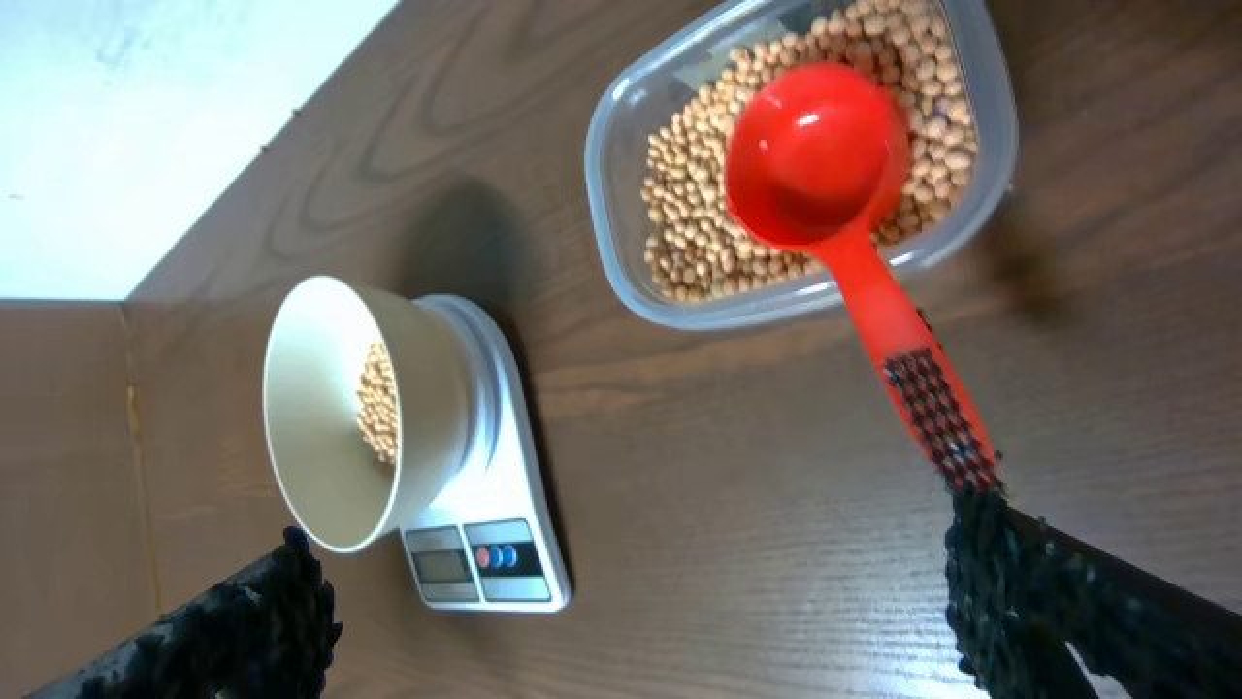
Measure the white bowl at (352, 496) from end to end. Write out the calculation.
Real span ≈ 15.4 cm
Edges: (367, 288), (367, 544)
Span in pixels = 544 - 288 = 256 px
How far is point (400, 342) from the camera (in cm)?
34.5
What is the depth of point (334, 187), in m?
0.56
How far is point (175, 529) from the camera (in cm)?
85.4
